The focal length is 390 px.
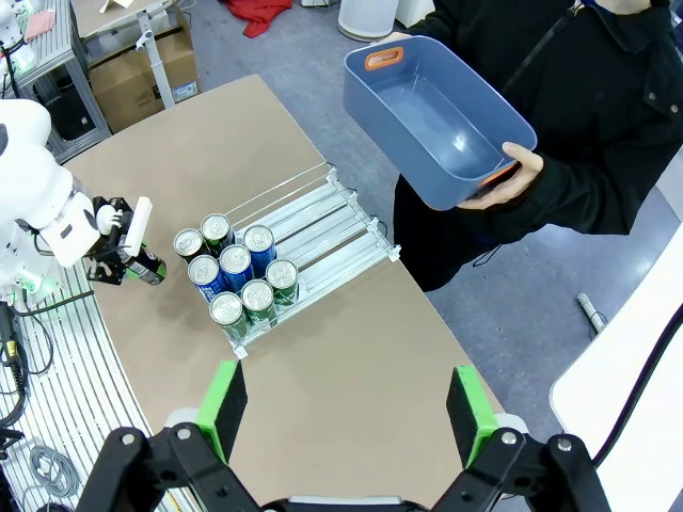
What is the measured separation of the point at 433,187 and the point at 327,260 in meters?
0.307

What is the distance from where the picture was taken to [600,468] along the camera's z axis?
656mm

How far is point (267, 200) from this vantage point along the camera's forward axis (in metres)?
0.815

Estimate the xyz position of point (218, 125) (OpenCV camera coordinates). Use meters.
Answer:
(-0.304, -0.355, 0.882)

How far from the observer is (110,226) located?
0.442 meters

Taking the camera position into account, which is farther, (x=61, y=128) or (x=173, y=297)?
(x=61, y=128)

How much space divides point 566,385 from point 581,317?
1.360 meters

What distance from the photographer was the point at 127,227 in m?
0.445

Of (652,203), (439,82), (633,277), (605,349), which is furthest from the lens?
(652,203)

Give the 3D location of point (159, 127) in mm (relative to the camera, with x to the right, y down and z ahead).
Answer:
(-463, -360, 865)

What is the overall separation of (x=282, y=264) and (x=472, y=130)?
15.50 inches

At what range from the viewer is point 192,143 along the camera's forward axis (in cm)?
85.6

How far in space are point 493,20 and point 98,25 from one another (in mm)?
1523

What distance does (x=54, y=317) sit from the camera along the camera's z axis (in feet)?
2.570

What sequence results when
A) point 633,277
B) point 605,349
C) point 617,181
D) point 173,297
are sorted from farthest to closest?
point 633,277 → point 605,349 → point 173,297 → point 617,181

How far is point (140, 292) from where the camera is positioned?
70.8 cm

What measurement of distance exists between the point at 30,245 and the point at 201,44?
2138 mm

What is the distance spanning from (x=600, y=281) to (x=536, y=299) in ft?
1.719

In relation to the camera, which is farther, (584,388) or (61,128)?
(61,128)

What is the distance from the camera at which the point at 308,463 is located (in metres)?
0.623

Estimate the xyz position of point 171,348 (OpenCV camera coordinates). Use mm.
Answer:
(-322, 154, 674)

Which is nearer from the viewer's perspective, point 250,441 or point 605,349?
point 250,441

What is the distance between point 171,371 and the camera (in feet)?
2.160
